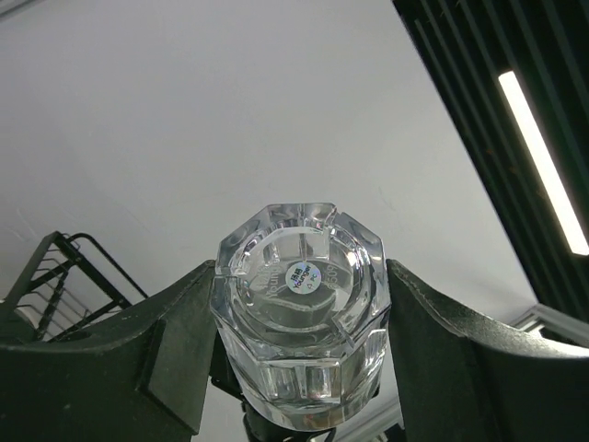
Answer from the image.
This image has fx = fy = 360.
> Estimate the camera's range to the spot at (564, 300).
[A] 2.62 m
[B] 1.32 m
[A] 2.62 m
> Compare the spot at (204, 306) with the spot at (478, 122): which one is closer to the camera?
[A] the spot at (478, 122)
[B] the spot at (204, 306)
[B] the spot at (204, 306)
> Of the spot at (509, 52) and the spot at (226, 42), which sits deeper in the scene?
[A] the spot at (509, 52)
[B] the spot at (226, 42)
[A] the spot at (509, 52)
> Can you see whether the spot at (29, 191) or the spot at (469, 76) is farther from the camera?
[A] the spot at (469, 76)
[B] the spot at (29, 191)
[A] the spot at (469, 76)
